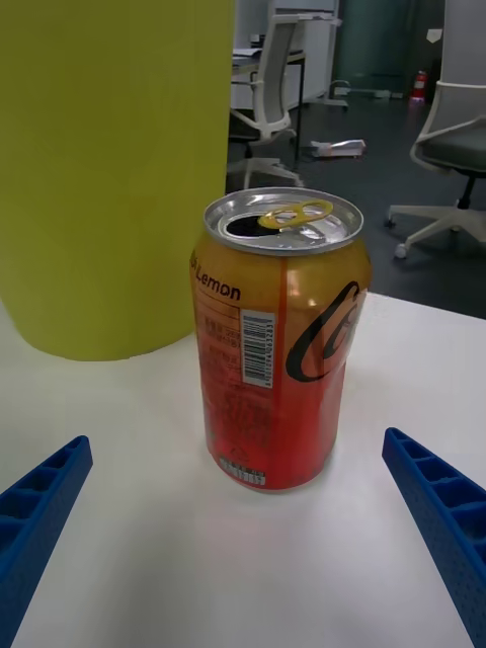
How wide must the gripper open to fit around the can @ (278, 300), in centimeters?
approx. 5.6 cm
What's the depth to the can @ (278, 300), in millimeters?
approx. 121 mm
